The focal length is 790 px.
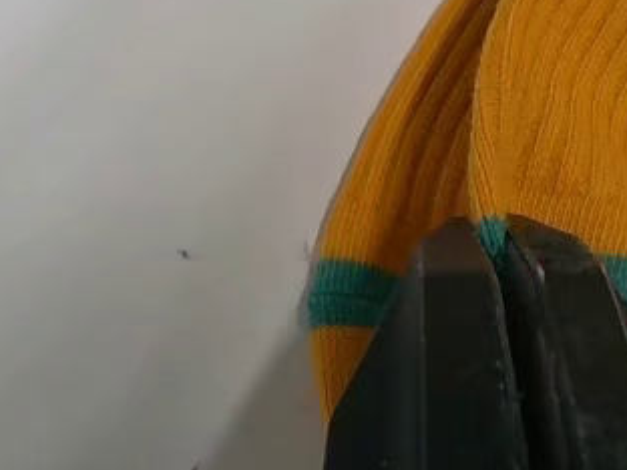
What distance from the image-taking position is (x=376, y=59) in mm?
122

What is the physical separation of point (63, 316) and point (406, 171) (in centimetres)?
4.9

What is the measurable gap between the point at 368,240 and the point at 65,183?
0.040 meters

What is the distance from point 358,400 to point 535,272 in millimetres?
22

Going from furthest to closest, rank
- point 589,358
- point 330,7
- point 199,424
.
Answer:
point 330,7
point 199,424
point 589,358

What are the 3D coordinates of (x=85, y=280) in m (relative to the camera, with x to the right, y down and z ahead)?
(-0.028, 0.005, 0.103)

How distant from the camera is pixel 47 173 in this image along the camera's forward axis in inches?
4.24

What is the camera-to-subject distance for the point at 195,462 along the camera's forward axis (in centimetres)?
9.6

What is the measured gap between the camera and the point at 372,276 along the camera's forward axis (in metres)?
0.108

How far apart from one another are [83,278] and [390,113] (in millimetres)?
48

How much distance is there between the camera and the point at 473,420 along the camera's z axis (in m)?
0.061

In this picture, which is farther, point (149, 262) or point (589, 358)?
point (149, 262)

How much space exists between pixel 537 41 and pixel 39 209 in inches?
2.83

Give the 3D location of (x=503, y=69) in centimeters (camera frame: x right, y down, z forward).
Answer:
(2.7, -2.3, 10.9)

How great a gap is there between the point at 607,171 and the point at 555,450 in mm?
59

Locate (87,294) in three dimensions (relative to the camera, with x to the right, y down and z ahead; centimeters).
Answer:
(-2.7, 0.7, 10.2)

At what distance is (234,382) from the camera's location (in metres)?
0.101

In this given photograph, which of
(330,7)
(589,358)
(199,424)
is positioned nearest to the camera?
(589,358)

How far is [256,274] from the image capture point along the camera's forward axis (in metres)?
0.106

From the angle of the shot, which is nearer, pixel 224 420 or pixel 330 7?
pixel 224 420

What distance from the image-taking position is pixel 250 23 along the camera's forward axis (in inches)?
4.83

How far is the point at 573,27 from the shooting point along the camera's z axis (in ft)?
0.375
